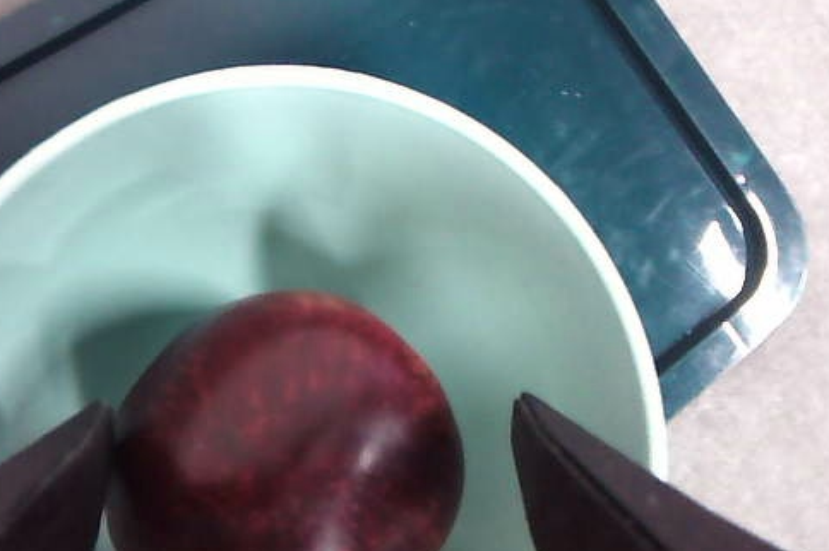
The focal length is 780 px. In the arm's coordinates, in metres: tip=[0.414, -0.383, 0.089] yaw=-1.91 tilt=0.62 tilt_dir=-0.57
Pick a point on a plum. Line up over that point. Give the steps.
Plum: at (286, 466)
Going straight down, the gripper lands at: (322, 420)
Gap right in the picture: about -0.008 m
Gap up in the picture: about -0.006 m
Picture right, in the arm's axes = (cos(yaw), sin(yaw)) = (cos(-1.91), sin(-1.91)) = (-0.333, -0.943)
Picture up, in the arm's axes = (-sin(yaw), cos(yaw)) = (0.943, -0.333)
Move = gap right * picture right + gap up * picture up = -0.008 * (-0.333, -0.943) + (-0.006) * (0.943, -0.333) = (-0.003, 0.010) m
New position = tip + move = (0.414, -0.383) + (-0.003, 0.010) = (0.411, -0.373) m
Length of the move = sqrt((-0.003)^2 + 0.010^2) = 0.010 m
Lined up already (within 0.02 m)? 0.010 < 0.02, so yes
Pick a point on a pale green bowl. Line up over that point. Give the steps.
Pale green bowl: at (490, 218)
Going straight down, the gripper lands at: (322, 420)
Gap right in the picture: about 0.033 m
Gap up in the picture: about 0.036 m
Picture right, in the arm's axes = (cos(yaw), sin(yaw)) = (cos(-1.91), sin(-1.91)) = (-0.333, -0.943)
Picture up, in the arm's axes = (-sin(yaw), cos(yaw)) = (0.943, -0.333)
Move = gap right * picture right + gap up * picture up = 0.033 * (-0.333, -0.943) + 0.036 * (0.943, -0.333) = (0.023, -0.043) m
New position = tip + move = (0.414, -0.383) + (0.023, -0.043) = (0.437, -0.426) m
Length of the move = sqrt(0.023^2 + (-0.043)^2) = 0.049 m
Lined up already (within 0.02 m)? 0.049 >= 0.02, so no
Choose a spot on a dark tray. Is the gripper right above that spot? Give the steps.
Dark tray: at (579, 9)
Going straight down, the gripper lands at: (322, 420)
Gap right in the picture: about 0.077 m
Gap up in the picture: about 0.106 m
Picture right, in the arm's axes = (cos(yaw), sin(yaw)) = (cos(-1.91), sin(-1.91)) = (-0.333, -0.943)
Picture up, in the arm's axes = (-sin(yaw), cos(yaw)) = (0.943, -0.333)
Move = gap right * picture right + gap up * picture up = 0.077 * (-0.333, -0.943) + 0.106 * (0.943, -0.333) = (0.074, -0.108) m
New position = tip + move = (0.414, -0.383) + (0.074, -0.108) = (0.488, -0.491) m
Length of the move = sqrt(0.074^2 + (-0.108)^2) = 0.131 m
Lined up (within 0.02 m)? 0.131 >= 0.02, so no
